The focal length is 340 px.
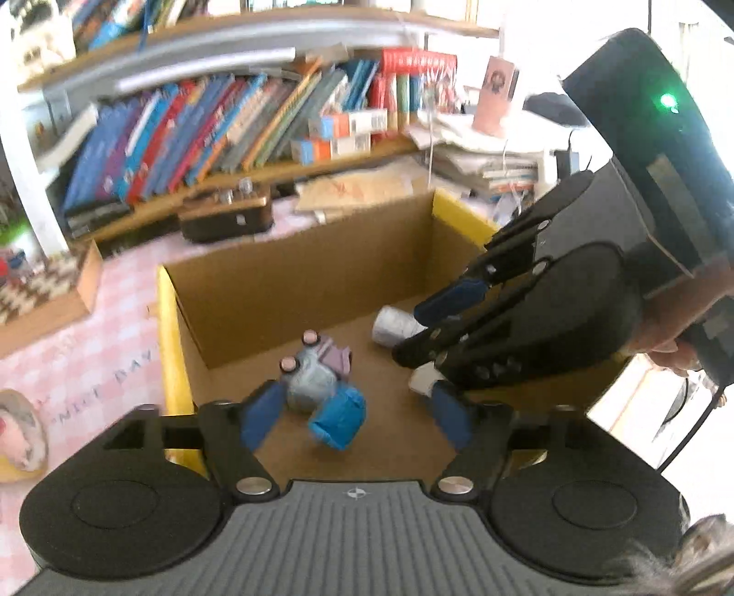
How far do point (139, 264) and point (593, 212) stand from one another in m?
0.52

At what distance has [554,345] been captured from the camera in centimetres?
9.5

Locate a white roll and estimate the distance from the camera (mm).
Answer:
(395, 326), 286 mm

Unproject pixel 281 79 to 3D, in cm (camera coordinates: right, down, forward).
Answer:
(-13.0, -40.4, 50.9)

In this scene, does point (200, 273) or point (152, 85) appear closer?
point (200, 273)

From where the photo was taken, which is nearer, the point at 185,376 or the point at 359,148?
the point at 185,376

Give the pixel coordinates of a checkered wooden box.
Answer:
(41,294)

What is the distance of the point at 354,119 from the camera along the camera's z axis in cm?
56.4

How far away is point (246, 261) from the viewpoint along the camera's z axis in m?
0.24

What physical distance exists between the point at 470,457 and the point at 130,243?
23.31 inches

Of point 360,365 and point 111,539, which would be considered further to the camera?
point 360,365

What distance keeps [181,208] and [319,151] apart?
270 mm

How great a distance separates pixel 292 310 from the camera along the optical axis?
29.1cm

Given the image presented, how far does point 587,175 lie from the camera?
0.448ft

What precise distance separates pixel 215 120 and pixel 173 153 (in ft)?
0.30

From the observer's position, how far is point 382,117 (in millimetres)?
596

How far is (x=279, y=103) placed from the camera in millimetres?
533

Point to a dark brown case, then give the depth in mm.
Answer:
(225, 216), 433 mm

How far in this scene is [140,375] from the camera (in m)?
0.29

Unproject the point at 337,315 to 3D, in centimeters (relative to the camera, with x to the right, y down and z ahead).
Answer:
(-1.6, 0.9, 32.0)
